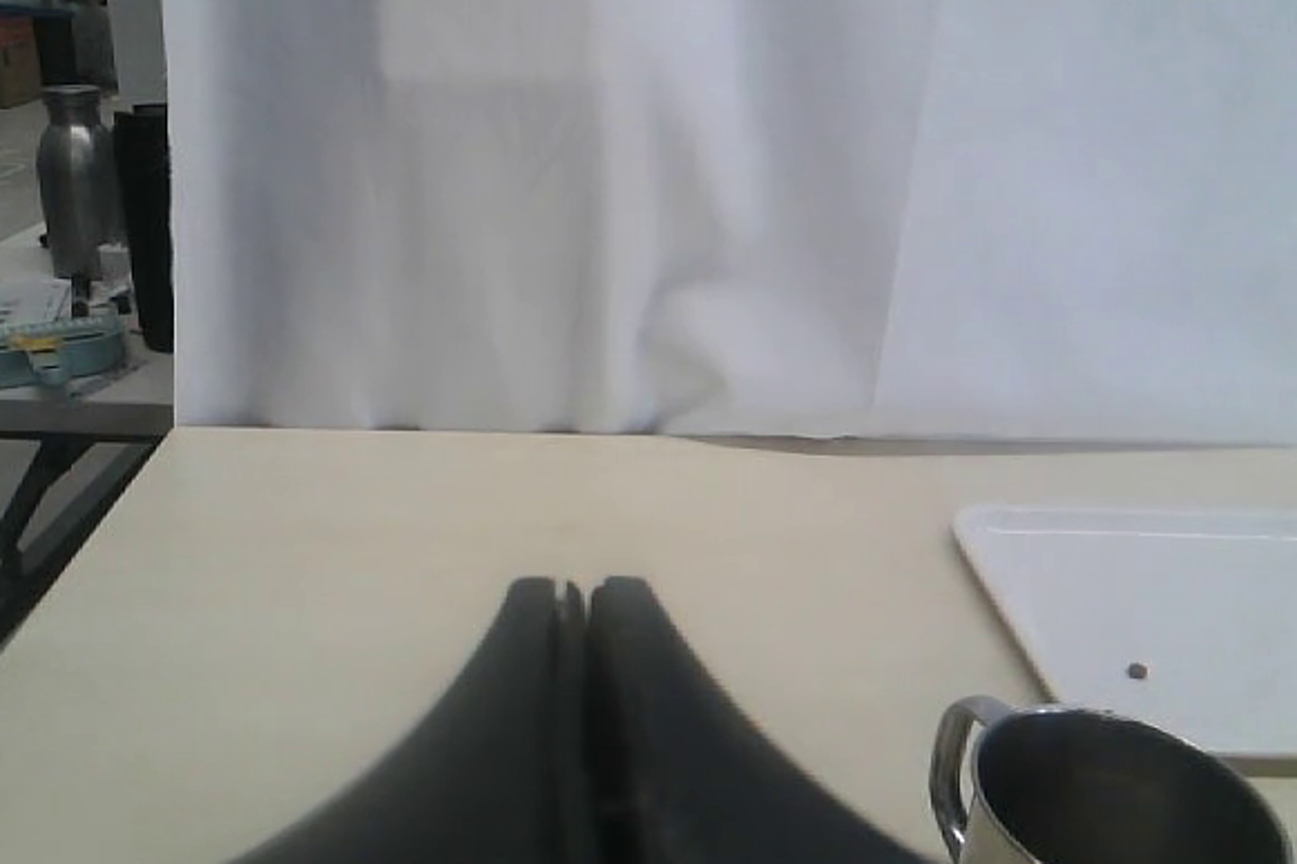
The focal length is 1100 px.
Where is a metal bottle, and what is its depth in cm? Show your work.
Location: (74, 150)
Edges: (64, 85), (91, 277)
Apparent size = √((91 - 64)² + (277 - 85)²) = 194 px
True size ≈ 18.0 cm
Depth = focal length × true size / apparent size = 1100 × 18.0 / 194 = 102.1 cm
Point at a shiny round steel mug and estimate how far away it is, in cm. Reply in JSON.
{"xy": [1101, 822], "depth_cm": 32.8}
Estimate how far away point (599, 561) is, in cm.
58.5
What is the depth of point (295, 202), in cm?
66.5
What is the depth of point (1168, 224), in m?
0.67
